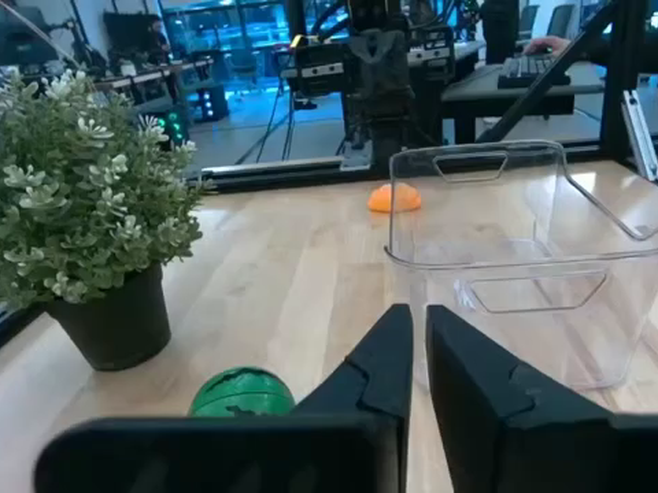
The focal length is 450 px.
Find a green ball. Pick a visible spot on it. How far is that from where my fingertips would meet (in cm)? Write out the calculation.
Where the fingertips would meet: pixel (421, 328), depth ≈ 11.0 cm
Green ball: pixel (244, 392), depth ≈ 24.9 cm
Ahead = object depth - fingertip depth = 24.9 - 11.0 = 13.9 cm
Right of the fingertips ≈ -8.6 cm
Down from the fingertips ≈ 6.1 cm
Straight-line distance = √(ahead² + right² + down²) = √(13.9² + (-8.6)² + 6.1²) = 17.4 cm
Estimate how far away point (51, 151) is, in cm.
26.6
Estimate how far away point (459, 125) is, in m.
1.072
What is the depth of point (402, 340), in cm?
8.4
